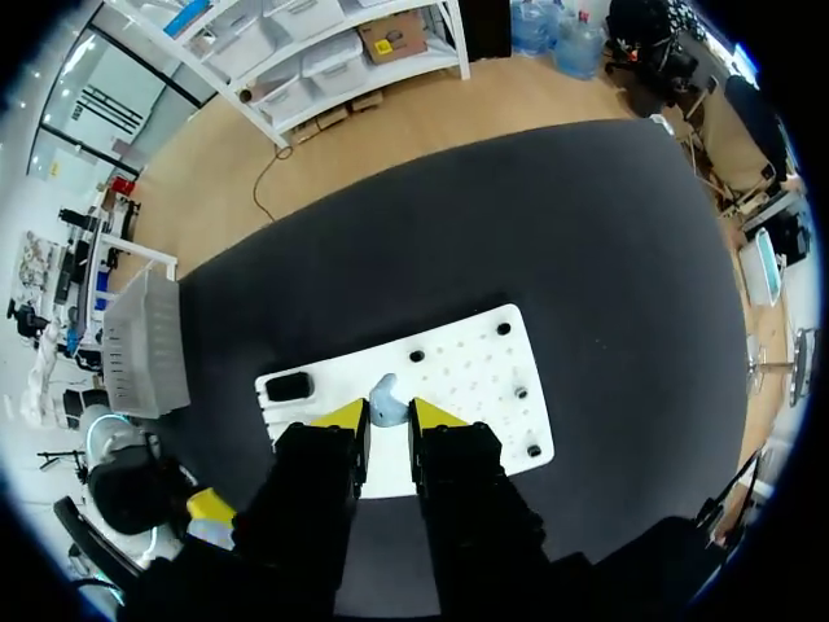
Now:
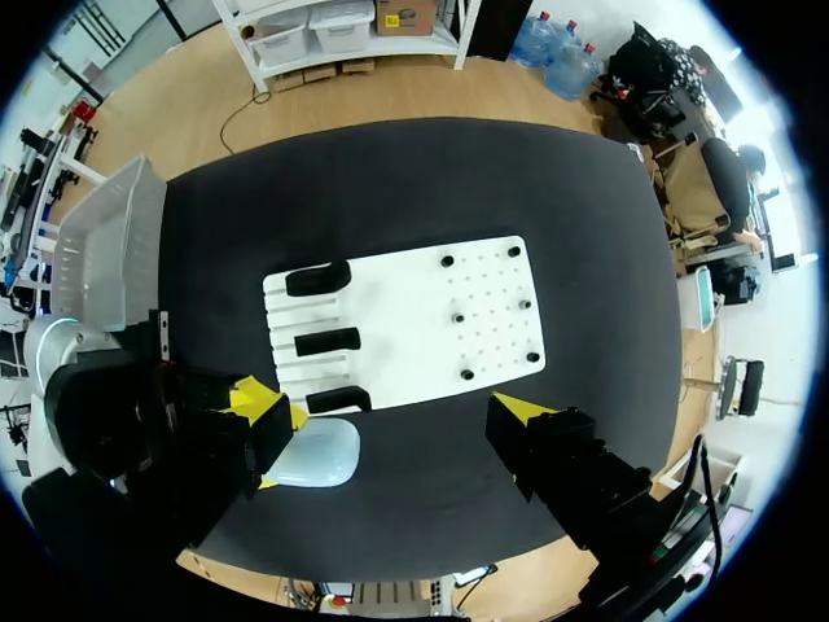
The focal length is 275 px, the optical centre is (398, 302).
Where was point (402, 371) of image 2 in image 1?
[382, 469]
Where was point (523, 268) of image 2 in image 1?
[519, 346]
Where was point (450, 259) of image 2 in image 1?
[420, 354]
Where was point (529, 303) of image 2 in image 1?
[525, 391]
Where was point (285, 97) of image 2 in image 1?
[306, 149]
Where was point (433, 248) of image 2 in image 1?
[405, 340]
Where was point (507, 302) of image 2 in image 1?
[498, 392]
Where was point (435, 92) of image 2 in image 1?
[450, 111]
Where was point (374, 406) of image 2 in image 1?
[363, 497]
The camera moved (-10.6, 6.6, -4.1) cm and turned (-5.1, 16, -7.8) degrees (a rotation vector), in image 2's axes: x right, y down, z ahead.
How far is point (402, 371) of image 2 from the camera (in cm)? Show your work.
Match in image 1: (382, 469)
Lens distortion: too large to triangulate
Depth ≈ 27.4 cm
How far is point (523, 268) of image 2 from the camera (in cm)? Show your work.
Match in image 1: (519, 346)
Lens distortion: too large to triangulate
Depth ≈ 28.8 cm
